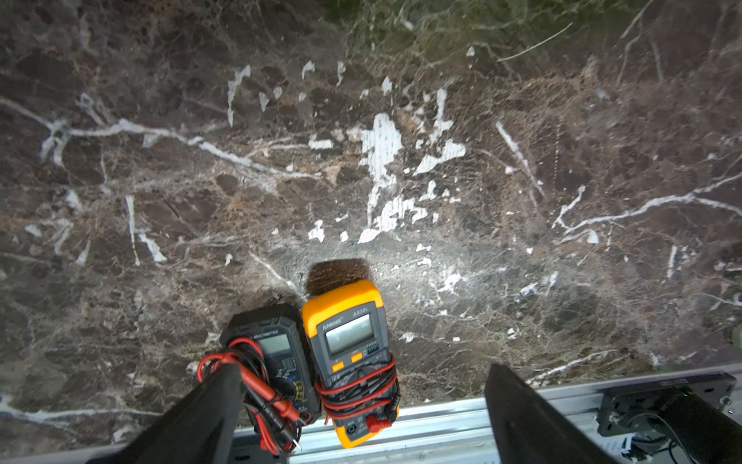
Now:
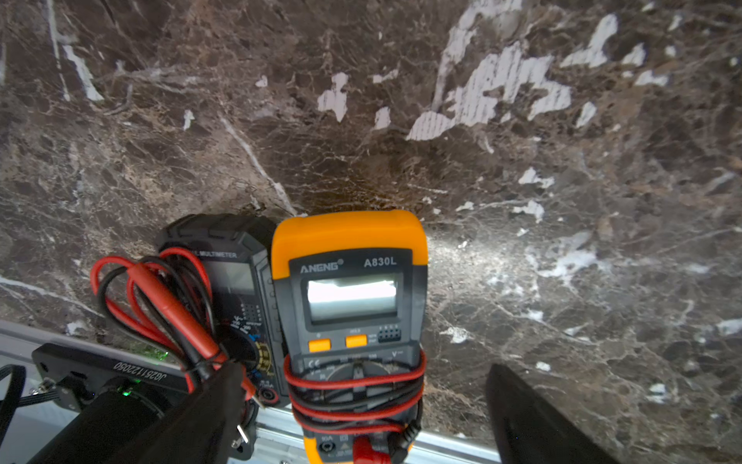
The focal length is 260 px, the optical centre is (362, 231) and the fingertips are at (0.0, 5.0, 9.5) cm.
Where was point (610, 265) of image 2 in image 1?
[467, 277]
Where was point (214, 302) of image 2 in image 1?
[266, 364]
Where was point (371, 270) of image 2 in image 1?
[357, 317]
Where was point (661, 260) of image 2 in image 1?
[487, 269]
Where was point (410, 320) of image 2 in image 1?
[381, 336]
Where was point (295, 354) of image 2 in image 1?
[325, 376]
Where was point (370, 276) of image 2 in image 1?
[357, 319]
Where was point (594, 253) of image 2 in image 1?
[459, 274]
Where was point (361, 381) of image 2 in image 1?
[363, 378]
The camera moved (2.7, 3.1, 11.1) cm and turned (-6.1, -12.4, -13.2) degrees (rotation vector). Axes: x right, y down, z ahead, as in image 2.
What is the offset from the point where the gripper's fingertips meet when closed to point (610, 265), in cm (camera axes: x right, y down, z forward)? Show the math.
In image 1: (467, 277)
Lens distortion: small
With the camera's turn undone = (467, 277) rotated by (6.1, 12.4, 13.2) degrees = (524, 284)
Shift in x = 524 - 610 = -86 px
Pixels from centre = 524 - 362 = 162 px
Depth = (focal length * move right - pixels from centre * move ahead) / shift = (260 * 2.7 - 162 * 11.1) / (-86) = (702 - 1798.2) / (-86) = -1096.2 / (-86) = 12.7 cm
Right of the camera ≈ 12.1 cm
Down from the camera ≈ 1.5 cm
Offset = (right, down, depth) - fingertips = (12.1, 1.5, 12.7) - (0.0, 5.0, 9.5) = (12.1, -3.5, 3.2) cm
Between the fingers? no
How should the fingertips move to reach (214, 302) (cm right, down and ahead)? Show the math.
In image 1: (266, 364)
Lens distortion: small
With the camera's turn undone = (266, 364) rotated by (6.1, 12.4, 13.2) degrees = (307, 308)
Shift in x = 307 - 214 = 93 px
Pixels from centre = 307 - 362 = -55 px
Depth = (focal length * move right - pixels from centre * move ahead) / shift = (260 * 2.7 - (-55) * 11.1) / 93 = (702 - (-610.5)) / 93 = 1312.5 / 93 = 14.1 cm
Right of the camera ≈ -8.0 cm
Down from the camera ≈ 3.6 cm
Offset = (right, down, depth) - fingertips = (-8.0, 3.6, 14.1) - (0.0, 5.0, 9.5) = (-8.0, -1.4, 4.6) cm
Between the fingers? no
